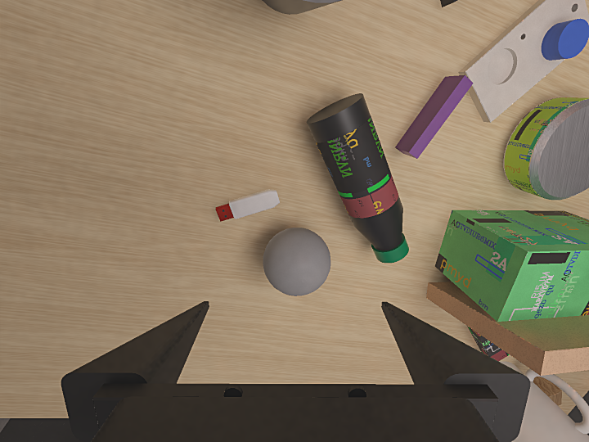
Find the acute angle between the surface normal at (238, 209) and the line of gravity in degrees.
0
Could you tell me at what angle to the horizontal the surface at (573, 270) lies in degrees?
0
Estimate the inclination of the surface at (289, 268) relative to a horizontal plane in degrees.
30
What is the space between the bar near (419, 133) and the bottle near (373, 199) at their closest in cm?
2
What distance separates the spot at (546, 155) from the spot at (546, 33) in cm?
9
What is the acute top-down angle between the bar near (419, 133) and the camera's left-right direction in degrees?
57
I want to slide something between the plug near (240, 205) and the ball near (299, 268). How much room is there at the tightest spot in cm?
2
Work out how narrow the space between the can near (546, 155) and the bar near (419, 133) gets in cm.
7
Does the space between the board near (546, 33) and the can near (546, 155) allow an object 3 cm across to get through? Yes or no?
No
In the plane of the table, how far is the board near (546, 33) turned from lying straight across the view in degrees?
42
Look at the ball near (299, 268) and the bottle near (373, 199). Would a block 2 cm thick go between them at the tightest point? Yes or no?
Yes
